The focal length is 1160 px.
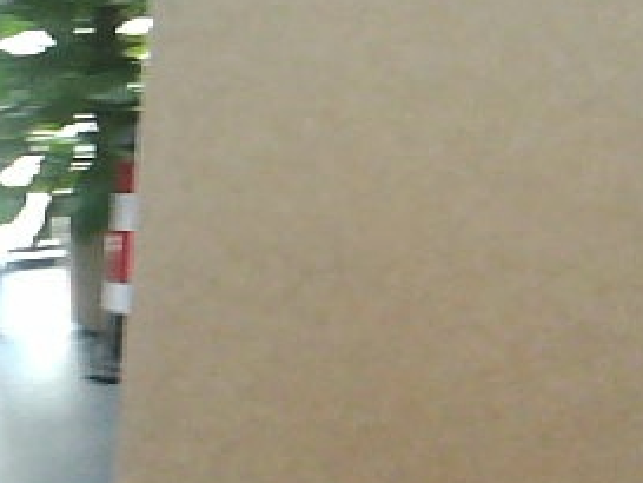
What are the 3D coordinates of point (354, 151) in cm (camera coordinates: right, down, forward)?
(0.3, -0.7, 9.3)

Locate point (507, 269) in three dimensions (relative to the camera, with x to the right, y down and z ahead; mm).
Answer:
(15, 2, 91)

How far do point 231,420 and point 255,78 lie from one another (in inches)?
1.08

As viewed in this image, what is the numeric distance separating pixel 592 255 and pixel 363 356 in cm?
2.0

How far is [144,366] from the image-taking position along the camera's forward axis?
94mm

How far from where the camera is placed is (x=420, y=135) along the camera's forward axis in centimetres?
9.3

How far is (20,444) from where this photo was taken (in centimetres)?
277.4

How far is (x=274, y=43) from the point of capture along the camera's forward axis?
9.4 cm

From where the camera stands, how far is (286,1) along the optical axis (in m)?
0.095

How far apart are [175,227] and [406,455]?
2.6 cm

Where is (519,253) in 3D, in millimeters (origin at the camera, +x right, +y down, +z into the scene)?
(16, 1, 91)

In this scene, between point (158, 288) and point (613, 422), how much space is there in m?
0.037

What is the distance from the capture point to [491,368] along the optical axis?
9.1 centimetres

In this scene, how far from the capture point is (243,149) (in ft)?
0.307

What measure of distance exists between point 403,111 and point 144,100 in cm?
2.1

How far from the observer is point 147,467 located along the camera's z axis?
92mm

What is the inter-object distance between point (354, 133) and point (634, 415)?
3.1cm

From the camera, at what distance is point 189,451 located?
9.2cm
